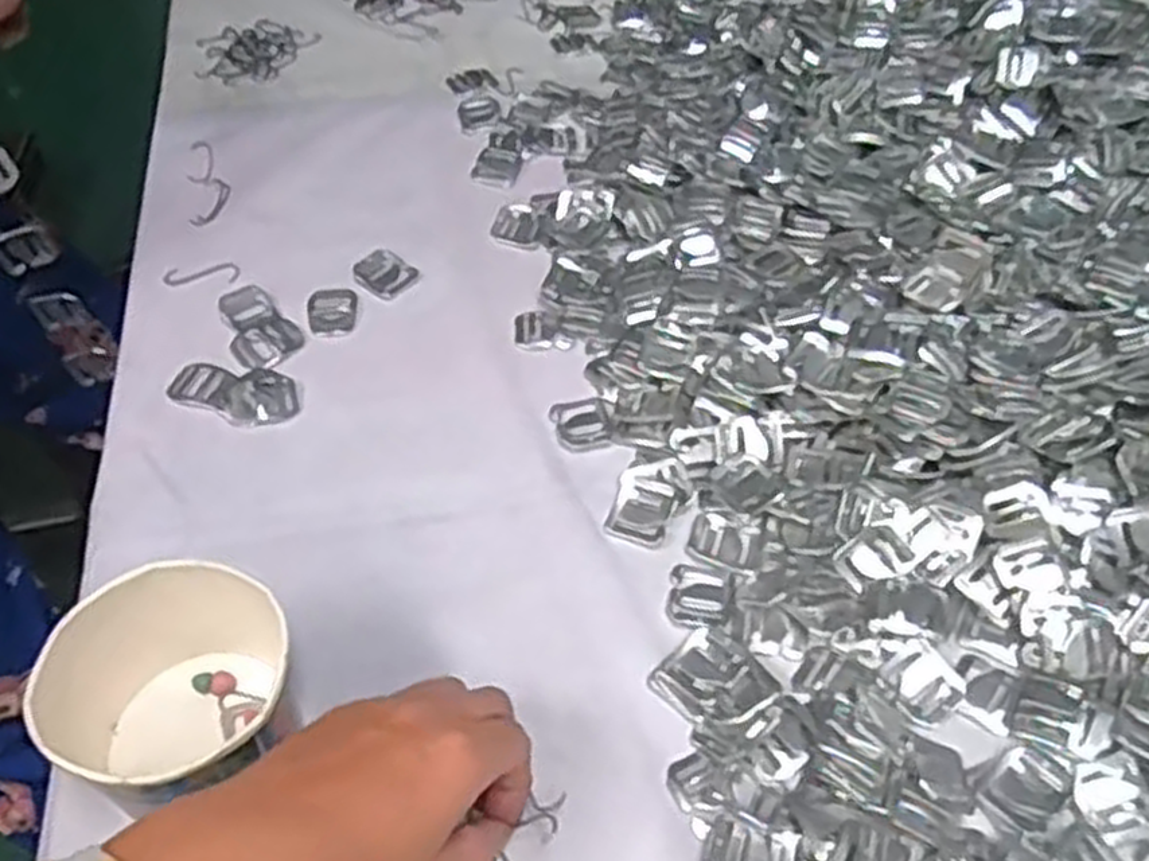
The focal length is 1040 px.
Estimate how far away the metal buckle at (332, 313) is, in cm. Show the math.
Opposite edges: (307, 313), (357, 313)
True size ~ 3.0 cm
Size in the image = 357 - 307 = 50 px
Distance = focal length * true size / size in the image = 1040 * 3.0 / 50 = 62.4 cm
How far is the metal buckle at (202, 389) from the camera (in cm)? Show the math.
Opposite edges: (168, 386), (233, 386)
True size ~ 3.6 cm
Size in the image = 233 - 168 = 65 px
Distance = focal length * true size / size in the image = 1040 * 3.6 / 65 = 57.6 cm
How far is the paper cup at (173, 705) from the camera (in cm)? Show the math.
Opposite edges: (25, 688), (283, 688)
True size ~ 10.3 cm
Size in the image = 283 - 25 = 258 px
Distance = focal length * true size / size in the image = 1040 * 10.3 / 258 = 41.5 cm
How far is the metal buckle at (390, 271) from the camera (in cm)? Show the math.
Opposite edges: (362, 258), (406, 289)
True size ~ 3.3 cm
Size in the image = sqrt((406 - 362)**2 + (289 - 258)**2) = 54 px
Distance = focal length * true size / size in the image = 1040 * 3.3 / 54 = 63.6 cm
